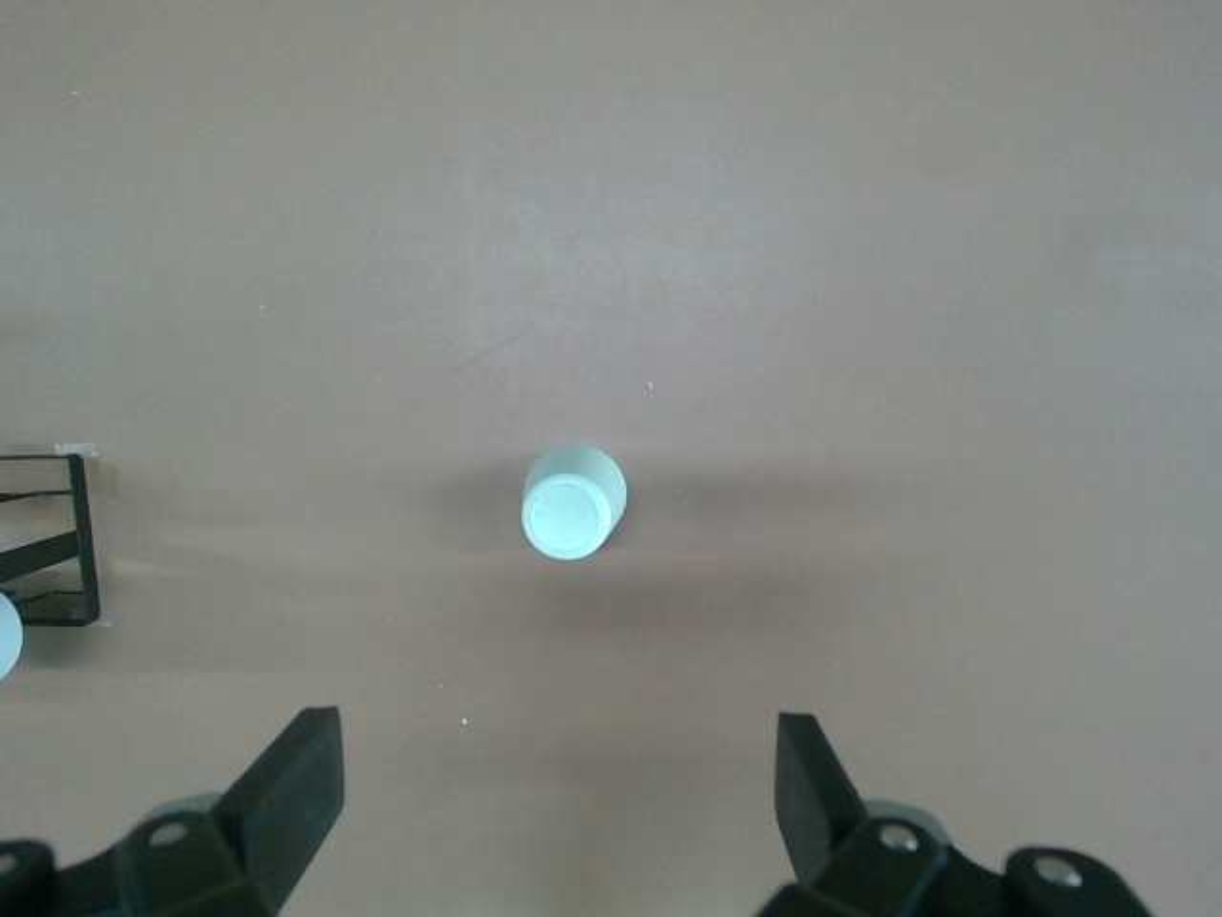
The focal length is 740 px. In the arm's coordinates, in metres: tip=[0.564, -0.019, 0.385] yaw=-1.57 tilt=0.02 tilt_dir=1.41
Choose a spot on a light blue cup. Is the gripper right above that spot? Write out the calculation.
Light blue cup: pixel (575, 495)
Where the gripper would land: (604, 501)
Error right in the image: about -0.018 m
Error up in the image: about 0.005 m
Image right, in the arm's axes = (cos(yaw), sin(yaw)) = (cos(-1.57), sin(-1.57)) = (0.001, -1.000)
Image up, in the arm's axes = (-sin(yaw), cos(yaw)) = (1.000, 0.001)
Move = error right * image right + error up * image up = -0.018 * (0.001, -1.000) + 0.005 * (1.000, 0.001) = (0.005, 0.018) m
New position = tip + move = (0.564, -0.019) + (0.005, 0.018) = (0.569, -0.001) m
Distance to move = sqrt(0.005^2 + 0.018^2) = 0.019 m
Lined up (within 0.02 m)? 0.019 < 0.02, so yes
